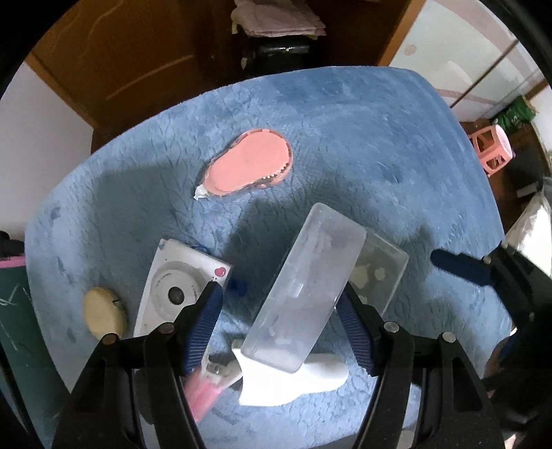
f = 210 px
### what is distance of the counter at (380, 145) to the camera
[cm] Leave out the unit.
17.2

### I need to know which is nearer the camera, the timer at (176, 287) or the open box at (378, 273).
timer

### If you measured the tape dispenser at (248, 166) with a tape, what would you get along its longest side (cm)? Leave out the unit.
6.7

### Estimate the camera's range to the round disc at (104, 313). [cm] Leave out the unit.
12.9

